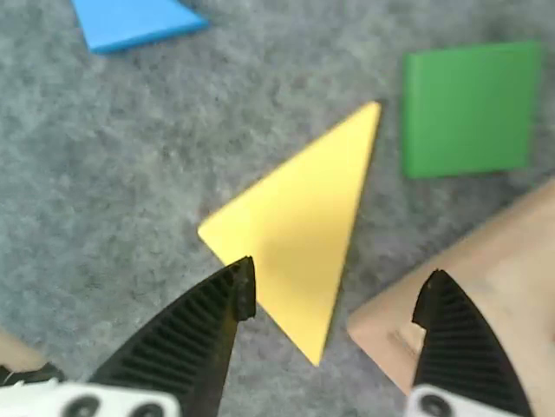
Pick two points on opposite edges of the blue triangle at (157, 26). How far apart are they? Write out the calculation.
Physical size ≈ 3.7 cm
Endpoints: (81, 26), (205, 26)
Size in pixels = 205 - 81 = 124 px
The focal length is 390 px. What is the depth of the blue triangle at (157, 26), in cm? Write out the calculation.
Depth = focal length · physical size / size in pixels = 390 · 3.7 / 124 = 11.6 cm
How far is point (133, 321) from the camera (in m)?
0.165
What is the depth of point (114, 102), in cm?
13.4
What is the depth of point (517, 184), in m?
0.143
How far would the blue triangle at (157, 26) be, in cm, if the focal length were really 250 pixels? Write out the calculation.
Depth = focal length · physical size / size in pixels = 250 · 3.7 / 124 = 7.5 cm
